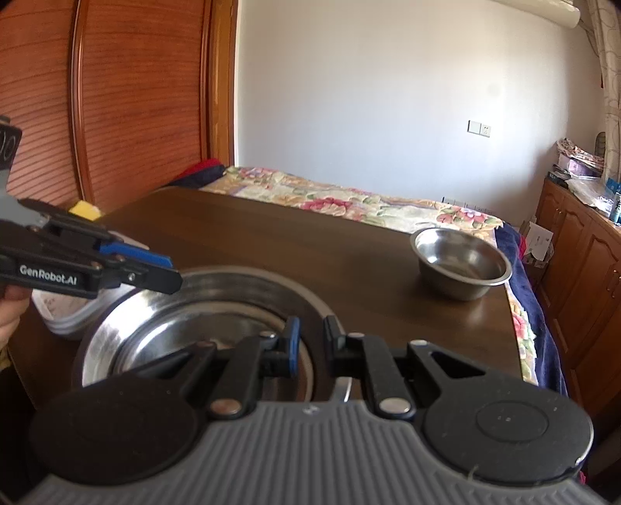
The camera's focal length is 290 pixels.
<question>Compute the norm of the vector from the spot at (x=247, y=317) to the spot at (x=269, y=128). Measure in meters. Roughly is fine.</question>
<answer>~2.35 m</answer>
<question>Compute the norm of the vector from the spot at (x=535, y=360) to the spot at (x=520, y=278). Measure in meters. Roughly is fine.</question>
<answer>~0.44 m</answer>
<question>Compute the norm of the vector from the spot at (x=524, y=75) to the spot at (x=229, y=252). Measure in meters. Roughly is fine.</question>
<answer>~2.22 m</answer>
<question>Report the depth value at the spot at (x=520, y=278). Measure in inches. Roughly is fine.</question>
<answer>That's 34 in.</answer>
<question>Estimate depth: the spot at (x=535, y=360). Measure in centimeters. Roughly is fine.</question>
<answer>The depth is 52 cm.</answer>
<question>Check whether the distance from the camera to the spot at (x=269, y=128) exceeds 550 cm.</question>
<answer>Nope.</answer>
